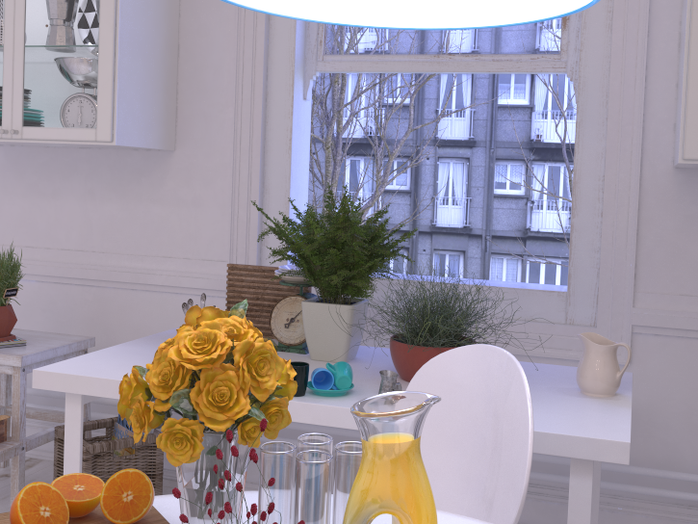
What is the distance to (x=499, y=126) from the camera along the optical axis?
6.15 meters

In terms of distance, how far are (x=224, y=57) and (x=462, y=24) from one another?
6.28ft

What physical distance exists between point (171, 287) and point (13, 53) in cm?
100

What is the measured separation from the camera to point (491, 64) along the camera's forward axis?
9.76ft

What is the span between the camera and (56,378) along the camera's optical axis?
2276 millimetres

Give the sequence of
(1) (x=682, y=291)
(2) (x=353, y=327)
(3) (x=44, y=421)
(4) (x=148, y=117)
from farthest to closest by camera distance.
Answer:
(3) (x=44, y=421), (4) (x=148, y=117), (1) (x=682, y=291), (2) (x=353, y=327)

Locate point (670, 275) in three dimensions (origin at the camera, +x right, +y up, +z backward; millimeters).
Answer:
(1034, -42, -2711)

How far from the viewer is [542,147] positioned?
6.06 metres

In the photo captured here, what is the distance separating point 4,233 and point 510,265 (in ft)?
12.2

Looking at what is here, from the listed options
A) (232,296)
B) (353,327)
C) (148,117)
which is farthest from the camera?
(148,117)

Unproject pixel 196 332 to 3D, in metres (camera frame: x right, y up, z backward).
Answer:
(-0.19, -0.09, -1.07)

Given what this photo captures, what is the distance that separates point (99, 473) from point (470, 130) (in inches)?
163

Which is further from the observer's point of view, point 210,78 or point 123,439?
point 210,78

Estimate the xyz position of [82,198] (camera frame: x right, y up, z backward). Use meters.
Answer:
(-1.05, 0.25, -3.41)

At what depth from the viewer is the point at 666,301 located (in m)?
2.72

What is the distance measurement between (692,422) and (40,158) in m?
2.62

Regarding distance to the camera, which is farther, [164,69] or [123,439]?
[164,69]

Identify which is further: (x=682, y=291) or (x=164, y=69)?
(x=164, y=69)

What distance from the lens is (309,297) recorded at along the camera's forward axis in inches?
106

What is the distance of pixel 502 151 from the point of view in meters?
6.16

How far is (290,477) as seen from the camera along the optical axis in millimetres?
1071

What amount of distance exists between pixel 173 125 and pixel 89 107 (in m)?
0.39

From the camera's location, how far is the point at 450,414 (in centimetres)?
173
